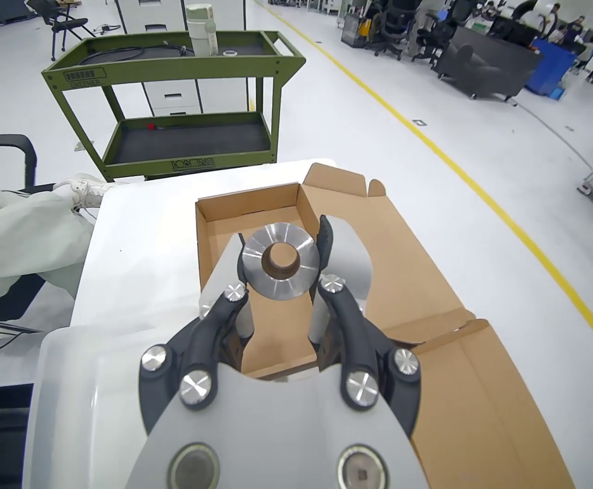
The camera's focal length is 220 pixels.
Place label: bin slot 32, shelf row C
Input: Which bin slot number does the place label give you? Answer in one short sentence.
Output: The label gives bin slot 32.
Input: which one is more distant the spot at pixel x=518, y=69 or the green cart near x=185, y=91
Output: spot at pixel x=518, y=69
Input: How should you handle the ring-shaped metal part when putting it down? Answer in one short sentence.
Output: Keep a firm grip on its outer rim and lower it gently before opening your fingers.
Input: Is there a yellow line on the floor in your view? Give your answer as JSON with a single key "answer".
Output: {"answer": "yes"}
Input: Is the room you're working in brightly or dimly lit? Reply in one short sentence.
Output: The room is brightly lit.
